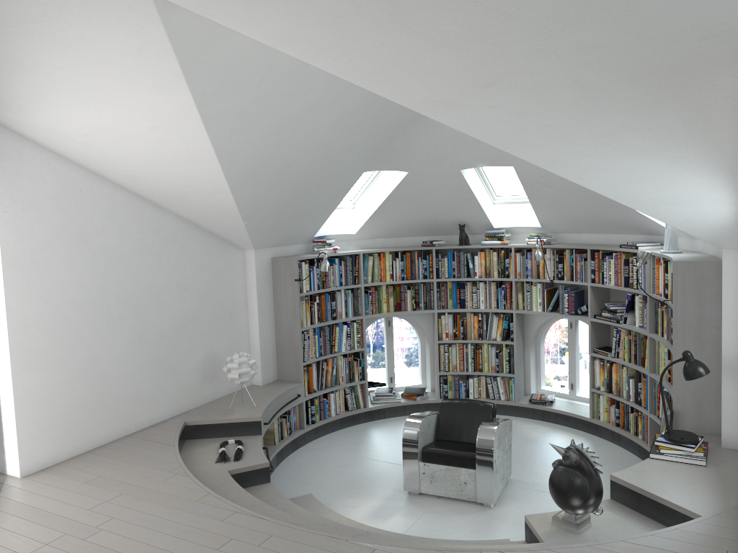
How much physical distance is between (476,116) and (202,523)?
290 cm

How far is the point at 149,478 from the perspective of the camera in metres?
4.59

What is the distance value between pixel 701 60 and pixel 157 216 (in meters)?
4.57

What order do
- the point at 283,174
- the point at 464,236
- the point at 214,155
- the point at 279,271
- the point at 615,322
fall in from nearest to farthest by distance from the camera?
the point at 214,155 < the point at 283,174 < the point at 615,322 < the point at 279,271 < the point at 464,236

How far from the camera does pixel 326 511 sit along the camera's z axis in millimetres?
5078

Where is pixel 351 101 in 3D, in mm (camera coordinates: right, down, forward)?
(-134, -1181, 4848)

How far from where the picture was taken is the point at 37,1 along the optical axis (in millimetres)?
3019

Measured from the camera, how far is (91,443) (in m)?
5.20

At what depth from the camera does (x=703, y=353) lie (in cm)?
498

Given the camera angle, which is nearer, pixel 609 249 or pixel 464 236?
pixel 609 249

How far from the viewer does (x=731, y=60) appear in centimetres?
261

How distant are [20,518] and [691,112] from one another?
4.53 meters

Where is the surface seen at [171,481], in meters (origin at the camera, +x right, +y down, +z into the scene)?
(-1.40, 1.59, 4.53)

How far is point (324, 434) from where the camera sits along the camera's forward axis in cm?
725

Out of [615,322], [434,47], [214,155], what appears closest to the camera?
[434,47]

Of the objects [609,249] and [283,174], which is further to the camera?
[609,249]

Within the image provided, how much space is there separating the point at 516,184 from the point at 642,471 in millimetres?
16715

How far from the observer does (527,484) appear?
19.0 ft

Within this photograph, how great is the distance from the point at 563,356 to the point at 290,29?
2715cm

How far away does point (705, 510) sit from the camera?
150 inches

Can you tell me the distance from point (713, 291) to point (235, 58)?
389cm

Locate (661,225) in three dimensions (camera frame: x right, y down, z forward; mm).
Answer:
(2744, -297, 5998)

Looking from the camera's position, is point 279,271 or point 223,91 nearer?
point 223,91
